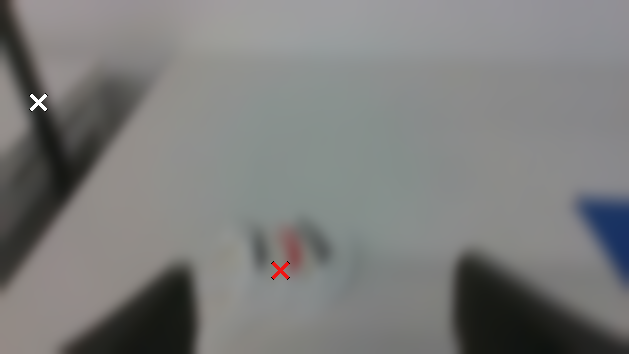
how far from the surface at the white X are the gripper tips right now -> ~41.5 centimetres
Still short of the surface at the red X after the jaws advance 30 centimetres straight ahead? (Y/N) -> N
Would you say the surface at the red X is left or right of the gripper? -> left
